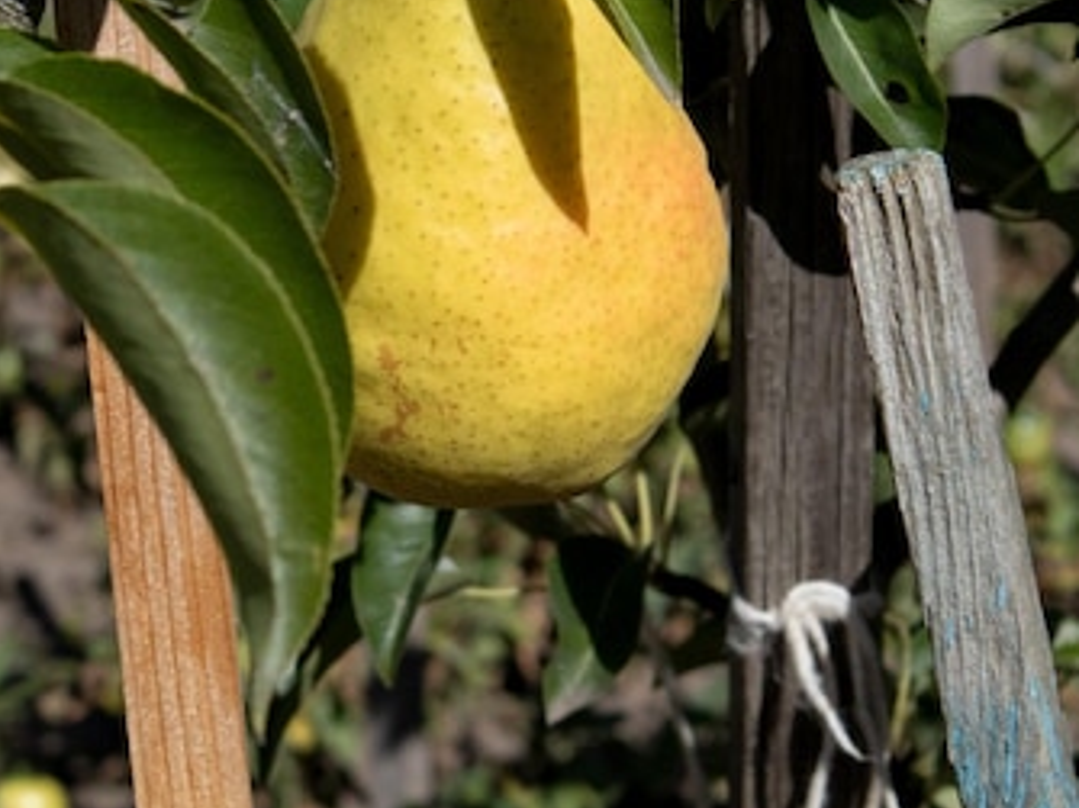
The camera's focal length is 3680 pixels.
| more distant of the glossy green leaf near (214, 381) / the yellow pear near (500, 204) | The yellow pear |
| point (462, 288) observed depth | 0.605 metres |
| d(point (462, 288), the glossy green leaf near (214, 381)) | 0.123 metres |
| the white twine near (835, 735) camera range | 0.741 metres |
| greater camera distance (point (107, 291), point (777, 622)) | Point (777, 622) |
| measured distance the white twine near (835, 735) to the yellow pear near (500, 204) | 0.184 metres |
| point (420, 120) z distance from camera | 0.608 metres |
